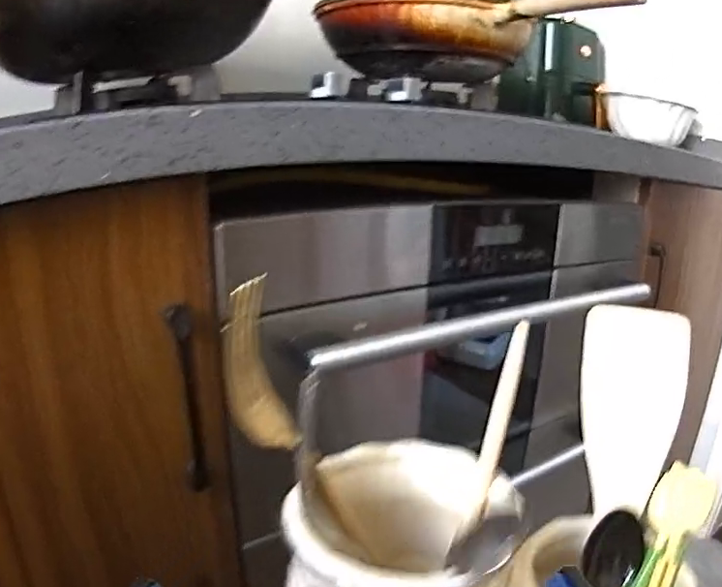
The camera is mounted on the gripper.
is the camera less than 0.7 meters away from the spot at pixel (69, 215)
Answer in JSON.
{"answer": true}
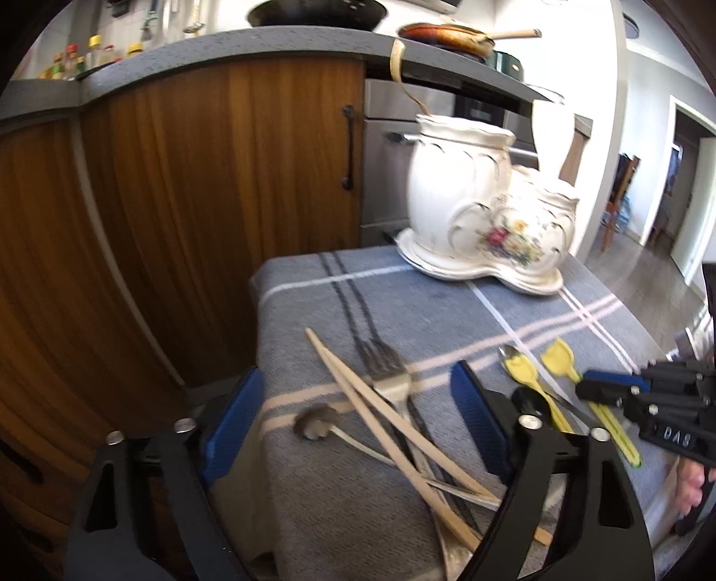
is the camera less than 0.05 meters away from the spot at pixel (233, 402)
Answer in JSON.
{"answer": false}
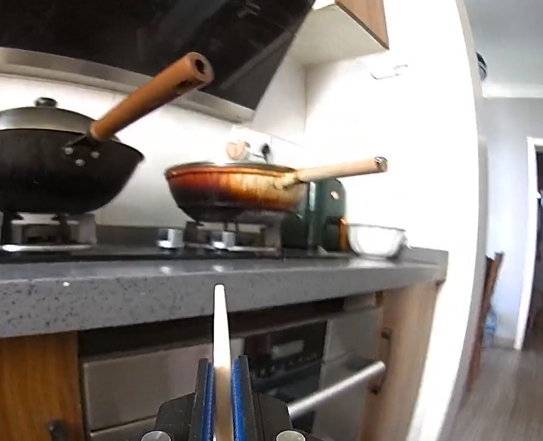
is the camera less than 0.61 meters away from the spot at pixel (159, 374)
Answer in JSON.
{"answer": true}
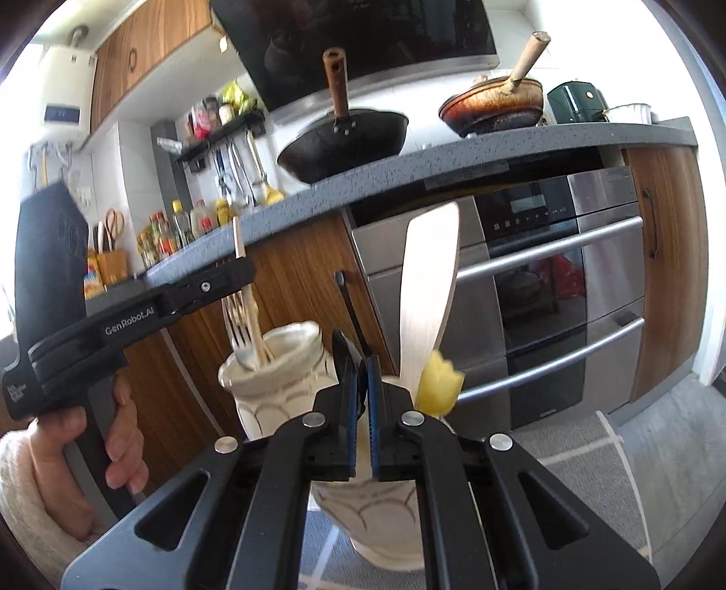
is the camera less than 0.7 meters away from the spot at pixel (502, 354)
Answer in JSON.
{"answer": true}
